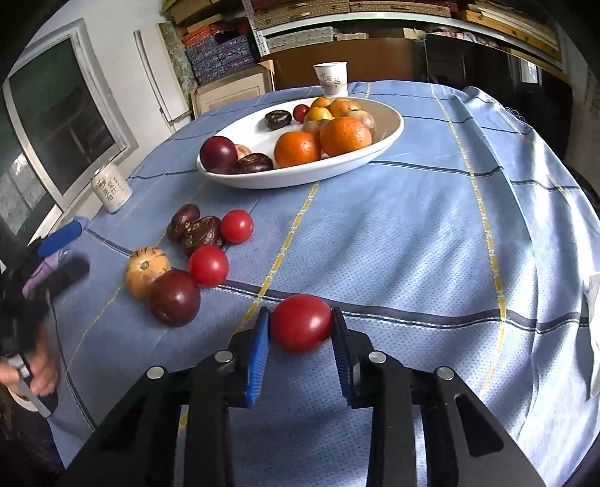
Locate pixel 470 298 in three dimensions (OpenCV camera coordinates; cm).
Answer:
(10.5, 2.7, 11.5)

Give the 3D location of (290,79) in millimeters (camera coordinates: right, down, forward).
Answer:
(-68, -1024, 1058)

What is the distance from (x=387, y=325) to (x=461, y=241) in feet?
0.288

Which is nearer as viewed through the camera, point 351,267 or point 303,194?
point 351,267

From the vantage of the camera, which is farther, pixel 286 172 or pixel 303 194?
pixel 303 194

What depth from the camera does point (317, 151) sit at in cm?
19.8

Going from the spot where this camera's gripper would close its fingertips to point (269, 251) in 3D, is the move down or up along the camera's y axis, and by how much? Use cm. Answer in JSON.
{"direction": "up", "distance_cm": 4.0}

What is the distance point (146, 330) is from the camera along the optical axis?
0.489 ft

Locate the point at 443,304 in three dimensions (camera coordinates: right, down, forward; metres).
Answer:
(0.086, 0.030, 0.118)

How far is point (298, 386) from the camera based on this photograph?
0.361ft

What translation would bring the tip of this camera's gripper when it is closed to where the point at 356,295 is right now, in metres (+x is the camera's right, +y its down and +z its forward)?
(0.033, -0.012, 0.010)

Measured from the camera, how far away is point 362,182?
0.204 meters

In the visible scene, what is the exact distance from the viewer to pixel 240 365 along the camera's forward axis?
76 mm

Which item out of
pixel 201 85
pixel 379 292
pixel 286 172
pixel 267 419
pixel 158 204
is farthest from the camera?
pixel 201 85

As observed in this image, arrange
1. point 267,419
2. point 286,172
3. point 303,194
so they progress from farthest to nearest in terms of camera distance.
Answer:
point 303,194 > point 286,172 > point 267,419

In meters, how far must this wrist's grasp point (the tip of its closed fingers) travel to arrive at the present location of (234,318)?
0.049

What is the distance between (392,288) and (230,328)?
106 mm

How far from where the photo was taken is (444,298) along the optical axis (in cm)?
12.0

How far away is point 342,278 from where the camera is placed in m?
0.146

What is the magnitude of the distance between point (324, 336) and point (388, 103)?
43.9 centimetres

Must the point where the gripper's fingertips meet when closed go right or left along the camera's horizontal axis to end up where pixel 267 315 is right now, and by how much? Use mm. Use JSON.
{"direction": "left", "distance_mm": 19}

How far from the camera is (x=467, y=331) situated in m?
0.103

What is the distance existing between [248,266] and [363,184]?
0.417 ft

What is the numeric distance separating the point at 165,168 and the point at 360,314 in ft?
1.460

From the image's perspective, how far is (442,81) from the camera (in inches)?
28.54

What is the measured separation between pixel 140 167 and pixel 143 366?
1.676 ft
